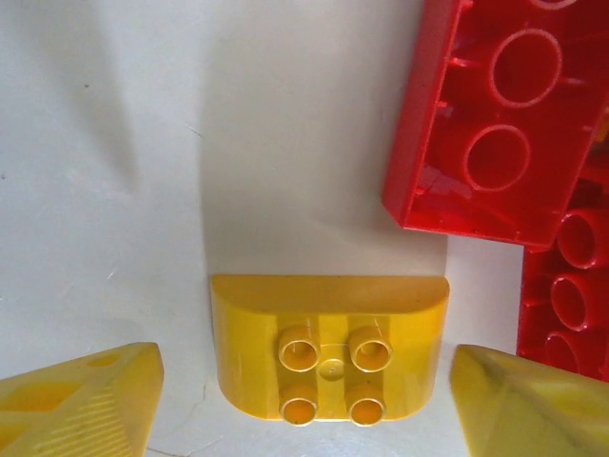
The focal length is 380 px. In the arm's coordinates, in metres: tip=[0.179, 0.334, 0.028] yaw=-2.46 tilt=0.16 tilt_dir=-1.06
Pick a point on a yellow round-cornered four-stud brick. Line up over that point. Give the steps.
Yellow round-cornered four-stud brick: at (328, 325)
Going straight down, the gripper lands at: (308, 362)
Gap right in the image ≈ 0.005 m
Gap up in the image ≈ 0.010 m
Image right, in the arm's axes = (cos(yaw), sin(yaw)) = (cos(-2.46), sin(-2.46)) = (-0.777, -0.630)
Image up, in the arm's axes = (-sin(yaw), cos(yaw)) = (0.630, -0.777)
Move = gap right * image right + gap up * image up = 0.005 * (-0.777, -0.630) + 0.010 * (0.630, -0.777) = (0.002, -0.011) m
Target = tip + move = (0.179, 0.334) + (0.002, -0.011) = (0.181, 0.323) m
Length of the move = sqrt(0.002^2 + (-0.011)^2) = 0.011 m
Lined up before moving (within 0.02 m)? 0.011 < 0.02, so yes
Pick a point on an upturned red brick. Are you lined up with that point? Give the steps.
Upturned red brick: at (495, 125)
Going straight down, the gripper lands at: (308, 362)
Gap right in the image ≈ 0.034 m
Gap up in the image ≈ 0.058 m
Image right, in the arm's axes = (cos(yaw), sin(yaw)) = (cos(-2.46), sin(-2.46)) = (-0.777, -0.630)
Image up, in the arm's axes = (-sin(yaw), cos(yaw)) = (0.630, -0.777)
Move = gap right * image right + gap up * image up = 0.034 * (-0.777, -0.630) + 0.058 * (0.630, -0.777) = (0.010, -0.066) m
Target = tip + move = (0.179, 0.334) + (0.010, -0.066) = (0.189, 0.268) m
Length of the move = sqrt(0.010^2 + (-0.066)^2) = 0.067 m
Lined up (within 0.02 m)? 0.067 >= 0.02, so no
